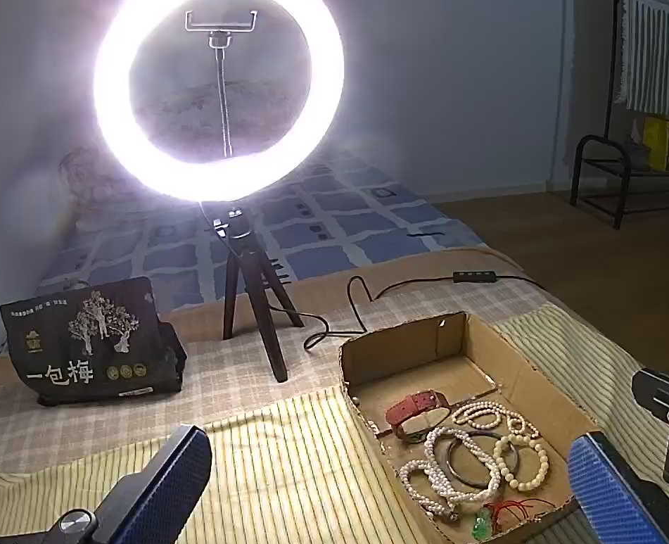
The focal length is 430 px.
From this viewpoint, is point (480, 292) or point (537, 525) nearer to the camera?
point (537, 525)

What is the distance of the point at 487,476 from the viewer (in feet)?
1.128

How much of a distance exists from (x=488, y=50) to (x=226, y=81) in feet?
5.746

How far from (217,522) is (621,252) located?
5.547ft

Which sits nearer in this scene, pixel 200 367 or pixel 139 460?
pixel 139 460

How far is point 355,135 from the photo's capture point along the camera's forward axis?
5.842 feet

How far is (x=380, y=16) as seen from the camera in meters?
1.564

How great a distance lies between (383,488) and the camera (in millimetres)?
354

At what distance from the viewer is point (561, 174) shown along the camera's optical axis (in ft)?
6.876

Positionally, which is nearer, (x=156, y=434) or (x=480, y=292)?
(x=156, y=434)

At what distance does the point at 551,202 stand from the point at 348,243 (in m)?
1.540

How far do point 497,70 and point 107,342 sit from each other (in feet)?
6.408

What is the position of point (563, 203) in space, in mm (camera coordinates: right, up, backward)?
(1138, 365, -1947)

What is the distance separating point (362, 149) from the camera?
181.6 centimetres

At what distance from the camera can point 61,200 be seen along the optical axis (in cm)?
104.5

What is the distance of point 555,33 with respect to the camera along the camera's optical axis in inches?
68.04

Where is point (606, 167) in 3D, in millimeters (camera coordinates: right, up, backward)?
(1216, 505, -1660)
